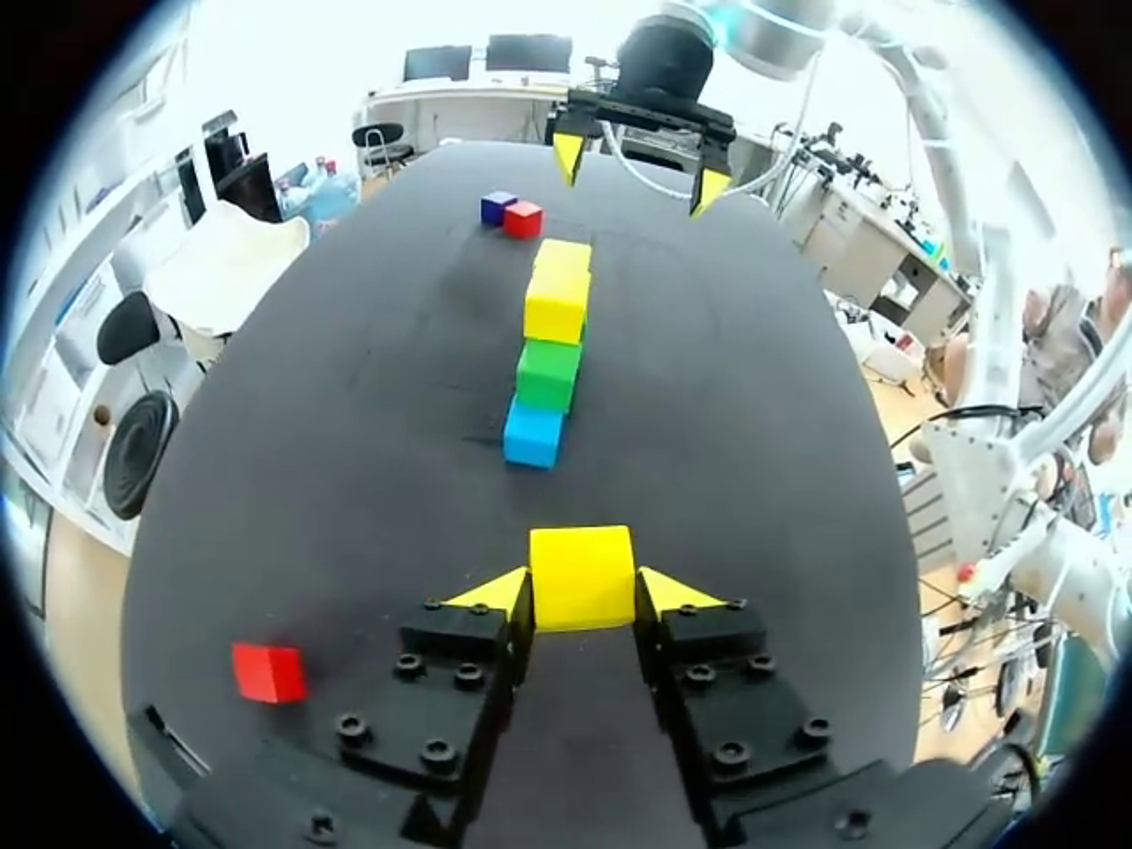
Planning a pinch grasp on the green cube at (549, 363): how wide is it? (Unit: metres) No need to be exact.
Around 0.03 m across.

Tell me how far into the scene the yellow cube at (584, 570) sits, measured from the camera. (Unit: metres) No need to be exact.
Estimated at 0.11 m.

What is the depth value of the green cube at (549, 363)? (Unit: metres) No need to be exact.
Close to 0.19 m.

From the camera, how far is the purple cube at (497, 202)? (Unit: metres) No need to be exact.
Roughly 0.35 m.

How much distance lies between the purple cube at (497, 202) and the yellow cube at (584, 570), point to point? (Unit: metres) No need to be exact.
approx 0.39 m

